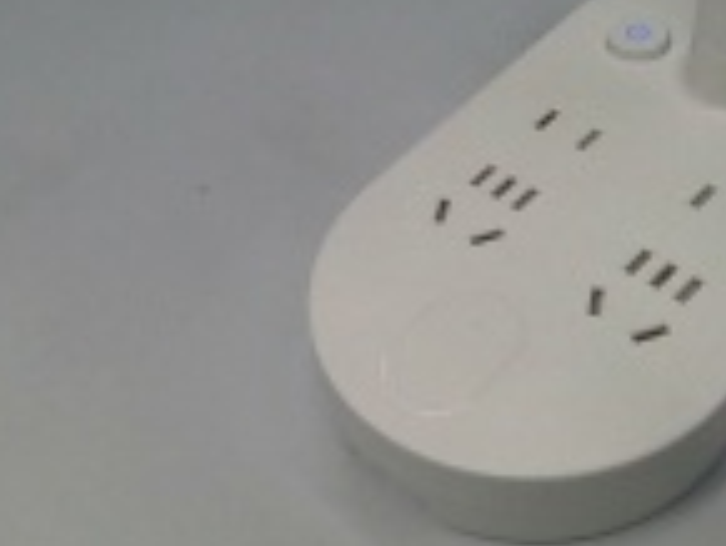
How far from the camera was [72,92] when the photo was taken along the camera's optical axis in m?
0.360

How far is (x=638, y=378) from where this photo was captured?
226 mm

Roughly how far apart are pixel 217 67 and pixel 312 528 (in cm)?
17.1

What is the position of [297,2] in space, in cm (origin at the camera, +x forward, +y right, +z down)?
(37.2, -2.3, -9.2)

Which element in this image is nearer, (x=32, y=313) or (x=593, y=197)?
(x=593, y=197)

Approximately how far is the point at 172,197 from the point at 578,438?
15.3cm

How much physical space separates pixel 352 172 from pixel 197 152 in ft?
0.168

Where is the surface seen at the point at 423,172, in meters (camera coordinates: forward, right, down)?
(0.270, 0.014, -0.024)

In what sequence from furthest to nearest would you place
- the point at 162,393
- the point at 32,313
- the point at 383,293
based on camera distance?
the point at 32,313, the point at 162,393, the point at 383,293

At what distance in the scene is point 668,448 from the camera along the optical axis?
217 millimetres

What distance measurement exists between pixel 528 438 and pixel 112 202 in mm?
160

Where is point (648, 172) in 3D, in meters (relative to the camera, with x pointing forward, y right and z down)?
(0.260, 0.065, -0.023)

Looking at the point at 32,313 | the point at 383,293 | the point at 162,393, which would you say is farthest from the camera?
the point at 32,313

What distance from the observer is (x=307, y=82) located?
345 mm

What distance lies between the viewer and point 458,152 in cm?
27.4

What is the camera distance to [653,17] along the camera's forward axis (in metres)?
0.291

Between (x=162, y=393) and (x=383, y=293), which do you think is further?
(x=162, y=393)

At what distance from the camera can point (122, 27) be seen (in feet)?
1.247

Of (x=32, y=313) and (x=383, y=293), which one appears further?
(x=32, y=313)

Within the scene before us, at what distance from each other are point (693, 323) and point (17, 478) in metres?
0.164

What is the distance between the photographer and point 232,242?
1.006 ft

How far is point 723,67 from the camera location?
26.1cm

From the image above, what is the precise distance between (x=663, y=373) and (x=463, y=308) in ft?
0.145
